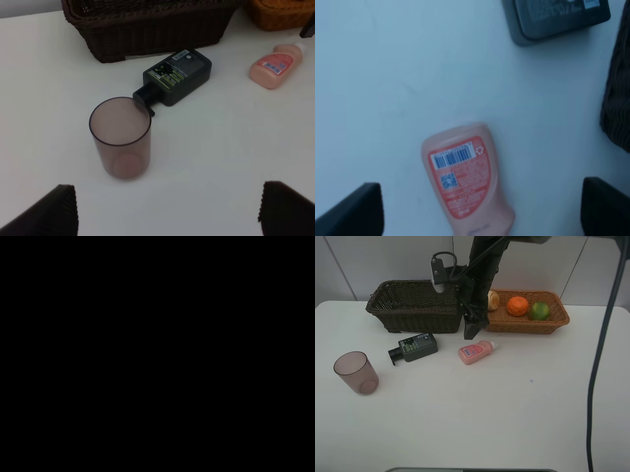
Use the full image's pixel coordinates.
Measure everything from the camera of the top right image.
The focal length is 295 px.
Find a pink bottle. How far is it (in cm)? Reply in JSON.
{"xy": [462, 177], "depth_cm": 21.3}
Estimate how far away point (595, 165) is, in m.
0.256
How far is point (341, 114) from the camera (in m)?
0.228
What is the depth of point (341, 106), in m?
0.227
